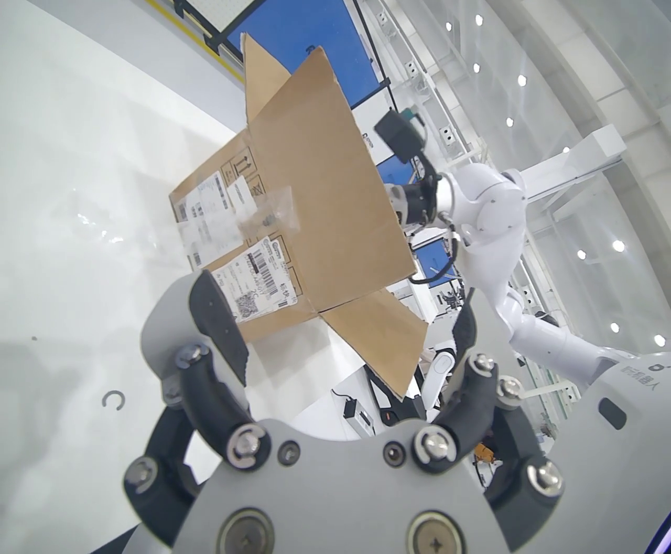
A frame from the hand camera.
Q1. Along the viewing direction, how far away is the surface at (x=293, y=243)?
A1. 10.6 inches

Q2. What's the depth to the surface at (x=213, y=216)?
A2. 12.1 inches

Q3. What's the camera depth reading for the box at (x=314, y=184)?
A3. 10.0 inches

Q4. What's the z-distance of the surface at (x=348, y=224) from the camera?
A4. 9.5 inches

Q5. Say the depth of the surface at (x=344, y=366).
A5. 23.4 inches

